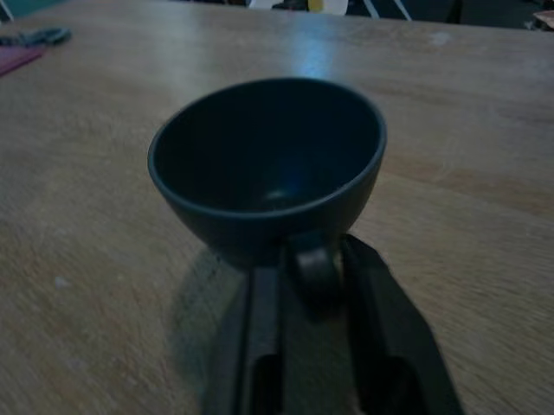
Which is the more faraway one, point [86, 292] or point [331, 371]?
point [86, 292]

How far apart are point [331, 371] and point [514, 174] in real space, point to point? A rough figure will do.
15 cm

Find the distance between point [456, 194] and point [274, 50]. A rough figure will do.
24 cm

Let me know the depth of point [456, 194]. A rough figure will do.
18 cm

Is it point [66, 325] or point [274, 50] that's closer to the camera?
point [66, 325]

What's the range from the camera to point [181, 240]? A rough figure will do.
18 cm

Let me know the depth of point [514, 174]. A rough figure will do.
19 cm

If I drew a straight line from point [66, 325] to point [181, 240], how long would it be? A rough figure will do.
6 cm

